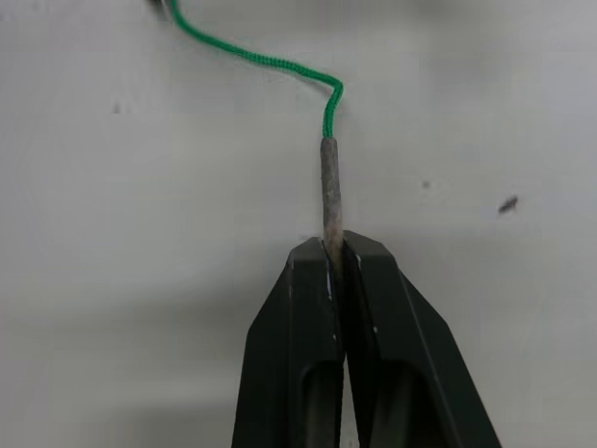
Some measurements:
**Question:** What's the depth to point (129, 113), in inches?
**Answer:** 4.1

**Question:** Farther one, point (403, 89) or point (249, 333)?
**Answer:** point (403, 89)

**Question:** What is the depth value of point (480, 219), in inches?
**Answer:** 4.1

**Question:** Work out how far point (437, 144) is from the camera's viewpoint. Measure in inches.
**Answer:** 4.2

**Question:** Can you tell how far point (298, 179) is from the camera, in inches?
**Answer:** 4.1

